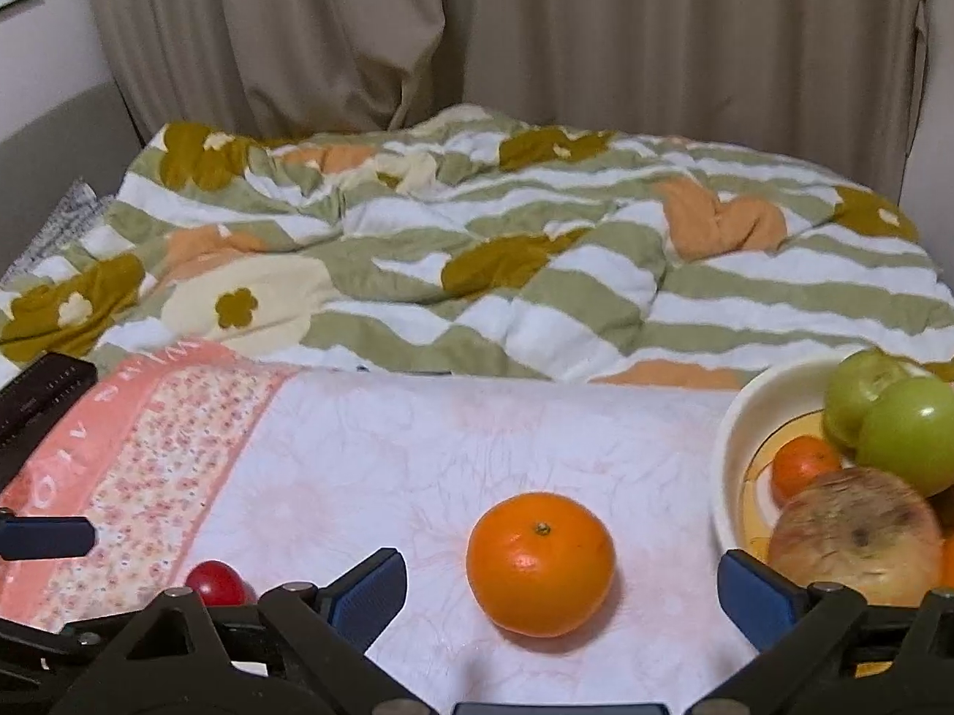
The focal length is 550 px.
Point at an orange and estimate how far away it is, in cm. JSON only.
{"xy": [541, 573], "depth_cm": 19.2}
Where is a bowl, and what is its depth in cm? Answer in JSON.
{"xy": [735, 445], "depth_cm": 24.3}
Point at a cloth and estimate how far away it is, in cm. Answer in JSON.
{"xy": [406, 474], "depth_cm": 26.8}
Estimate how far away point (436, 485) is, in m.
0.263
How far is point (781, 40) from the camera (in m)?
0.939
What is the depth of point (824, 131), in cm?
110.1
